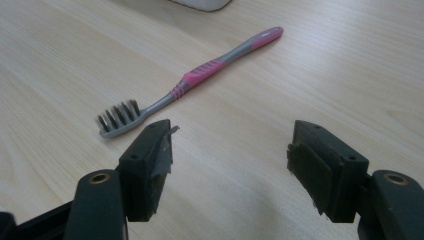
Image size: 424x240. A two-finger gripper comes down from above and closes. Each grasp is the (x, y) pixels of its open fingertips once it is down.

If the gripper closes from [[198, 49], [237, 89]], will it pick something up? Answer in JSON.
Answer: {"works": true}

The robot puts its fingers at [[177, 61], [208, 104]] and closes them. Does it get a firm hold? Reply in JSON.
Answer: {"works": true}

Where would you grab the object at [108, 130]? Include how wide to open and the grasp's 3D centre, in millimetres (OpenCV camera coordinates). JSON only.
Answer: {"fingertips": [[194, 62], [217, 86]], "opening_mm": 34, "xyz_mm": [-5, -39, 184]}

